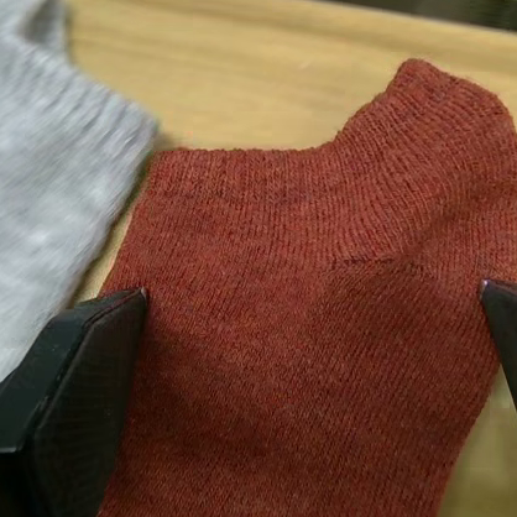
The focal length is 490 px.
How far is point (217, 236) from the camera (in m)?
0.108
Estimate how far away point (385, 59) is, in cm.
12.9
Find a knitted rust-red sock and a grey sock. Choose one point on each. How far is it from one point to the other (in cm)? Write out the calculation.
Knitted rust-red sock: pixel (317, 366), depth ≈ 9.6 cm
Grey sock: pixel (9, 156), depth ≈ 11.3 cm
Gap across the image ≈ 8.4 cm
Depth gap = 11.3 − 9.6 = 1.7 cm
Straight-line distance = √(gap across the image² + depth gap²) = √(8.4² + 1.7²) = 8.6 cm
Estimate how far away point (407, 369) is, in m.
0.096
